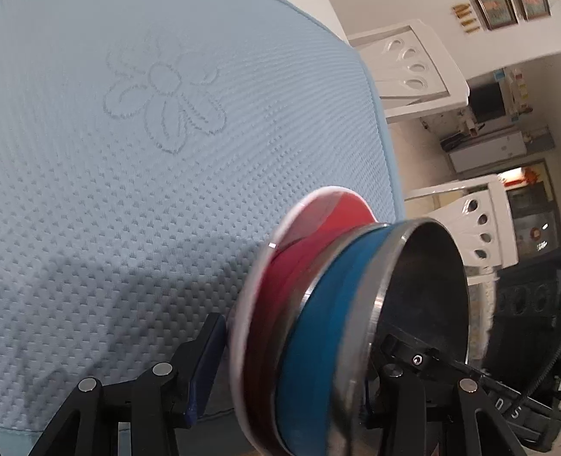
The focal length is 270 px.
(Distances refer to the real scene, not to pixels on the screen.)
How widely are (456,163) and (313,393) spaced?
198.68 inches

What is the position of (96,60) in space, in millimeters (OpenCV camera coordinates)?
(-114, -110, 110)

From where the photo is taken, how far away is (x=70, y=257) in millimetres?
92

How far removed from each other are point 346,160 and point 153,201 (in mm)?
183

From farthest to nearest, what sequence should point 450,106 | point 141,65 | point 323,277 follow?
1. point 450,106
2. point 141,65
3. point 323,277

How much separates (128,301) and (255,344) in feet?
0.21

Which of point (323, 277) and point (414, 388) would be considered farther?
point (323, 277)

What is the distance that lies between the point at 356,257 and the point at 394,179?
0.851 ft

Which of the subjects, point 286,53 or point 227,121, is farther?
point 286,53

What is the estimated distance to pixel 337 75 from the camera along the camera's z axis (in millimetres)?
283

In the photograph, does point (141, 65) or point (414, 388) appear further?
point (141, 65)

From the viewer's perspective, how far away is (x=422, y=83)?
1.748 ft

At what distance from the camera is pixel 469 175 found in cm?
385.2

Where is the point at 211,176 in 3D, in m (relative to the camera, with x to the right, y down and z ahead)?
(-0.040, -0.031, 0.149)

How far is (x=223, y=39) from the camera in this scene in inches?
7.08

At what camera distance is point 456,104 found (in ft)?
1.58

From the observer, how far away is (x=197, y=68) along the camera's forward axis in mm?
158

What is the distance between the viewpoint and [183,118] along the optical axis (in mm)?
144

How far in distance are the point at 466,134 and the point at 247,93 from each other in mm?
4660

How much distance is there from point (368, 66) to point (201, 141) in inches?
27.27

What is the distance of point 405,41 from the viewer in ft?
1.86

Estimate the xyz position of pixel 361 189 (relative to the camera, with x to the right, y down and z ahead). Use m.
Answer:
(0.079, -0.038, 0.248)

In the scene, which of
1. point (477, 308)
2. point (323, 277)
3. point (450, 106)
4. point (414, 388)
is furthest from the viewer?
point (477, 308)
